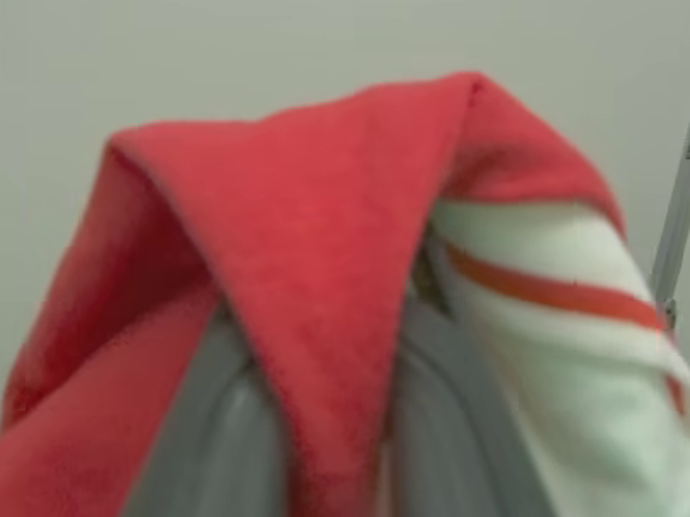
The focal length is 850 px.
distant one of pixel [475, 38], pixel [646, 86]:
pixel [646, 86]
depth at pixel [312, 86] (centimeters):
71
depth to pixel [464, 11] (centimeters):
76
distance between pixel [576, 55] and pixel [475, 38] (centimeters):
15
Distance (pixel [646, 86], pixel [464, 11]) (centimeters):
31
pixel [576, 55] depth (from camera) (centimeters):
87
